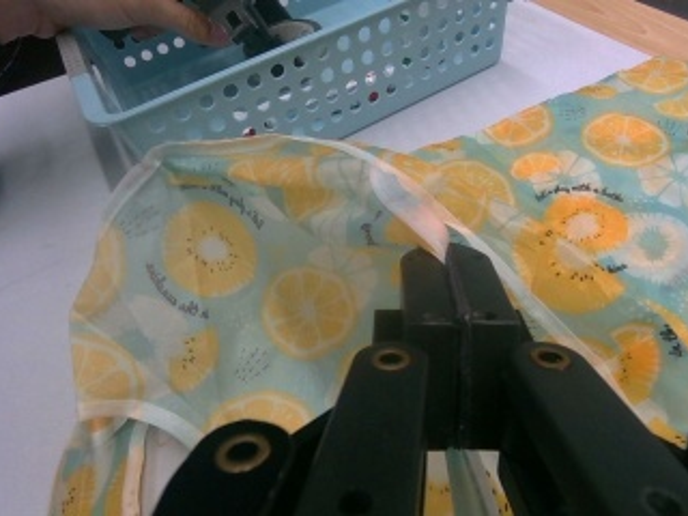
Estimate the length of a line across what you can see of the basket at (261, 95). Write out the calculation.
Actual size ≈ 28.7 cm
Opposite edges: (73, 89), (499, 53)
Apparent size = sqrt((499 - 73)^2 + (89 - 53)^2) = 428 px
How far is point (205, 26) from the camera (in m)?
0.326
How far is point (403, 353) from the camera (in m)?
0.078
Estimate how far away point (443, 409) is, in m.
0.084
